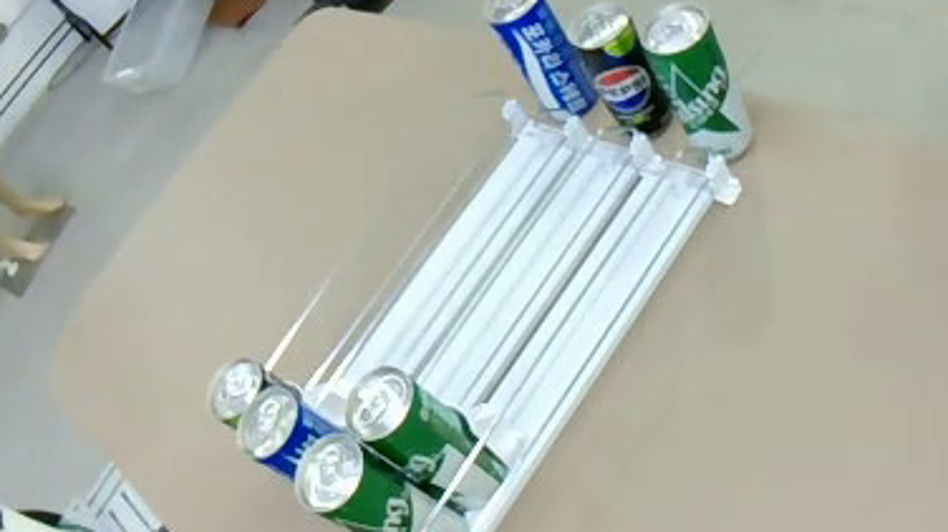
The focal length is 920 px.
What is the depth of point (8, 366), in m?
2.816
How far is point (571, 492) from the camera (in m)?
0.631
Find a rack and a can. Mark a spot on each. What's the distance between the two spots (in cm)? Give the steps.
Rack: pixel (505, 308), depth ≈ 73.2 cm
Can: pixel (684, 54), depth ≈ 63.0 cm
Gap in the image plane ≈ 22.4 cm
Depth gap = 73.2 - 63.0 = 10.2 cm
Total distance = √(gap in the image plane² + depth gap²) = √(22.4² + 10.2²) = 24.6 cm
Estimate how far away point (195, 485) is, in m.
0.790
